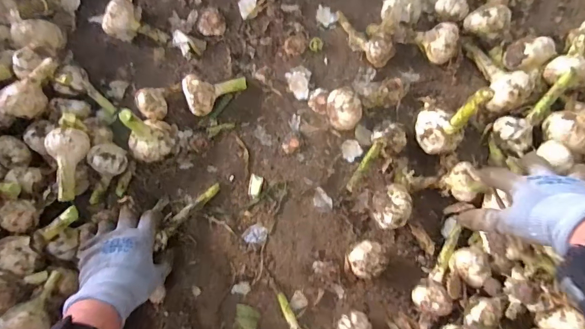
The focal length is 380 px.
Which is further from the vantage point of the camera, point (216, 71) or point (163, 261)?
point (216, 71)

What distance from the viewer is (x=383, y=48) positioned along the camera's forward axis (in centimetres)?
56.2

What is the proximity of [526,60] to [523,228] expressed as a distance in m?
0.30

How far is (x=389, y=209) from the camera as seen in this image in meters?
0.50

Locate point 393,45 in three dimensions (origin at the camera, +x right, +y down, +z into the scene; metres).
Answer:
(0.150, -0.178, 0.572)

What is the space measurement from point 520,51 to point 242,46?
16.19 inches

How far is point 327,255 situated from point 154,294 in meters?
0.24

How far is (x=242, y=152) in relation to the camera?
56.7 cm

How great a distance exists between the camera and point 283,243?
0.54m

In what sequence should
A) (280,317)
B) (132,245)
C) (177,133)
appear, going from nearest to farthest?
(132,245) → (280,317) → (177,133)

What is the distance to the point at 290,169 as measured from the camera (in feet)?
1.83

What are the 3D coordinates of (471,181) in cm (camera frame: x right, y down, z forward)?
(23.1, 2.2, 49.7)

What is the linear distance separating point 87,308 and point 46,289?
0.12 m

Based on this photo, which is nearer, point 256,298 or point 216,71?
point 256,298

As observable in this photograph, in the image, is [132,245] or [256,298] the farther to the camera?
[256,298]

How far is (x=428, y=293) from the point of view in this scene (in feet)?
1.61

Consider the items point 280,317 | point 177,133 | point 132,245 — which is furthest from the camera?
point 177,133

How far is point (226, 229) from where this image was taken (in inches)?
21.36

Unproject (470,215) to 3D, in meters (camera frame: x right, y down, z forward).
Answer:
(0.201, 0.057, 0.434)

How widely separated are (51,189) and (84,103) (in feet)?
0.43

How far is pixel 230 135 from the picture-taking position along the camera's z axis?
1.875 feet

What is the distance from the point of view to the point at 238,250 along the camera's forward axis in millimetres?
534

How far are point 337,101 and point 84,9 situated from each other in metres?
0.44
